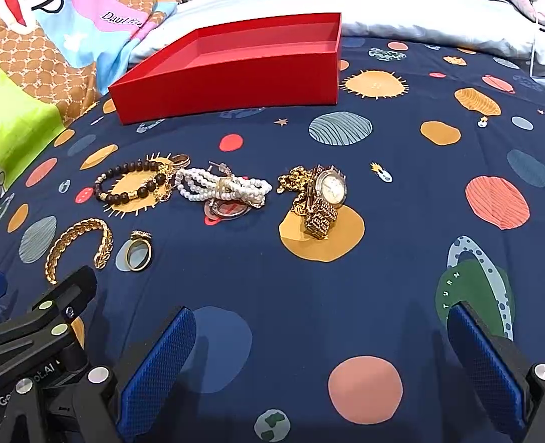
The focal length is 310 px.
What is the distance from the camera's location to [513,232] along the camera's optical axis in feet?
0.460

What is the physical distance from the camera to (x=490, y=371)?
6.7 centimetres

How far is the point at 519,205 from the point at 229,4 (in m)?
0.833

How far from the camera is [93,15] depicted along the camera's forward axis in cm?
49.5

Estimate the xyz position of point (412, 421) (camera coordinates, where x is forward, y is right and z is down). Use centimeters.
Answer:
(9.4, 5.1, 7.9)

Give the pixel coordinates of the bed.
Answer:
(422,195)

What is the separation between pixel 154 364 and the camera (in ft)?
0.277

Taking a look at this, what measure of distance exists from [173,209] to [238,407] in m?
0.133

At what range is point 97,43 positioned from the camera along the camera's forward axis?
457 mm

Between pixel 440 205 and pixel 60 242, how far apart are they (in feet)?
0.879

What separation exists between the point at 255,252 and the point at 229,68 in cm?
17.4

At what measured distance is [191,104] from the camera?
0.284 m

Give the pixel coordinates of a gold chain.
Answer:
(294, 180)

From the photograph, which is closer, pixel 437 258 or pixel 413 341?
pixel 413 341

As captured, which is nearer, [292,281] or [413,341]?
[413,341]

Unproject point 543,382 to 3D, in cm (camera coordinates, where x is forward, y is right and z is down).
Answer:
(5.0, 6.9, 4.4)

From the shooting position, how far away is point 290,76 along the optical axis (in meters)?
0.248

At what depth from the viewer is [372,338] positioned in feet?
0.400

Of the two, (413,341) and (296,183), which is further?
(296,183)
